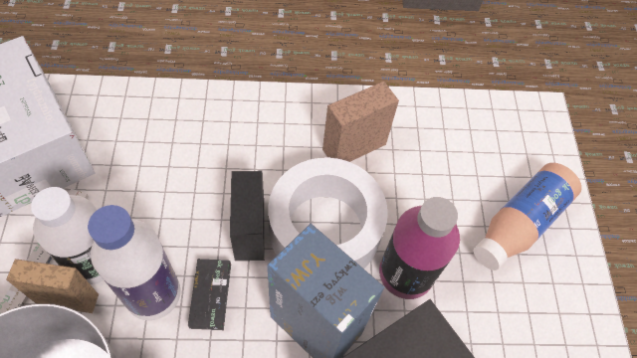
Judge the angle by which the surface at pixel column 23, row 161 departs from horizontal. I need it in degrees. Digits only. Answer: 90
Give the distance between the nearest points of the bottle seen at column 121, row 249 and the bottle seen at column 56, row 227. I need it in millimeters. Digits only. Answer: 18
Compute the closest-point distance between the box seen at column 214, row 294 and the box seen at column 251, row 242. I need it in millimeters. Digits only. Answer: 5
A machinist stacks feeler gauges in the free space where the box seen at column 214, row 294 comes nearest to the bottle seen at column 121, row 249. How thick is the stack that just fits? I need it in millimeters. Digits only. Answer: 13
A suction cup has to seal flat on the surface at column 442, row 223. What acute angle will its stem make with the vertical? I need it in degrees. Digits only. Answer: 0
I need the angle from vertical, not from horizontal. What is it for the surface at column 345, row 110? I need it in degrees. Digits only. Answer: 90
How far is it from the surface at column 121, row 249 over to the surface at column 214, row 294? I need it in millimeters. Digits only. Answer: 139
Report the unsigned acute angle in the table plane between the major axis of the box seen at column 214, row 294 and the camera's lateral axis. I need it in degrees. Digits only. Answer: 88
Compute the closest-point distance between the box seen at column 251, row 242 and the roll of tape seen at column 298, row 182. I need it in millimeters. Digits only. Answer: 5
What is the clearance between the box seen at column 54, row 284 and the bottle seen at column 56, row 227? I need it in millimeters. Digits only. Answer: 8
